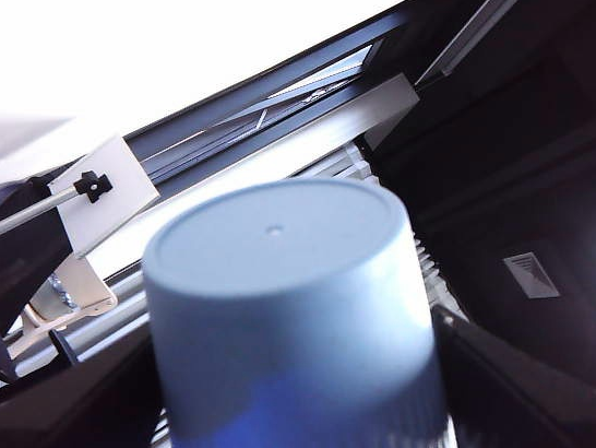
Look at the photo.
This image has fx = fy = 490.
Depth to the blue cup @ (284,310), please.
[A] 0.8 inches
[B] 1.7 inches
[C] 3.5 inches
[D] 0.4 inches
C
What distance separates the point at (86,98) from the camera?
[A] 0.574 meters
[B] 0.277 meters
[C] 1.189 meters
C
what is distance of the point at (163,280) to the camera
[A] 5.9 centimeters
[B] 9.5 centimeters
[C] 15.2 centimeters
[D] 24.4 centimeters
B
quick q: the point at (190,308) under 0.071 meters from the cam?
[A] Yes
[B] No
B
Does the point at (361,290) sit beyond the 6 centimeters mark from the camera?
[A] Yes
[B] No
A
